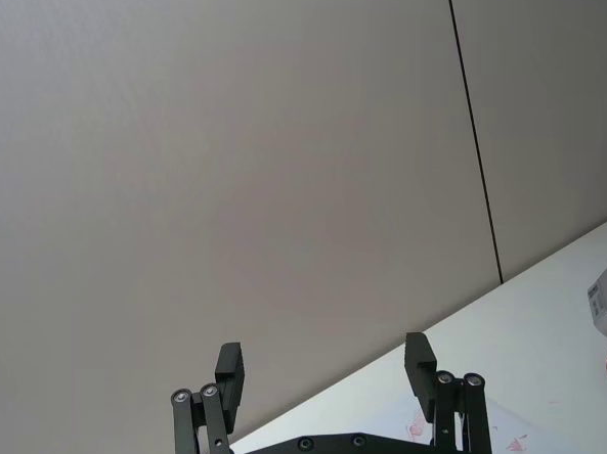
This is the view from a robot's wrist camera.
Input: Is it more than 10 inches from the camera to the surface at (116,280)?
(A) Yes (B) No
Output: (A)
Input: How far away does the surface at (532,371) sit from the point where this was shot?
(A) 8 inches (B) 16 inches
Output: (B)
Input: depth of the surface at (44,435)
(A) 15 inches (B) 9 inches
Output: (A)
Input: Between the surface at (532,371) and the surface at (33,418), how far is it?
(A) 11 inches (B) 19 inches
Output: (B)
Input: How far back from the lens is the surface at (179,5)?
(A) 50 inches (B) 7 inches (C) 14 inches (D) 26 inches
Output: (C)
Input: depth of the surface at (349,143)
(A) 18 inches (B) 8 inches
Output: (A)
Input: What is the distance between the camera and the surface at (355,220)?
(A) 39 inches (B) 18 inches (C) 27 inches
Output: (B)
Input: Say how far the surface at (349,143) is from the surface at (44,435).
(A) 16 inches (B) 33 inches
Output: (A)
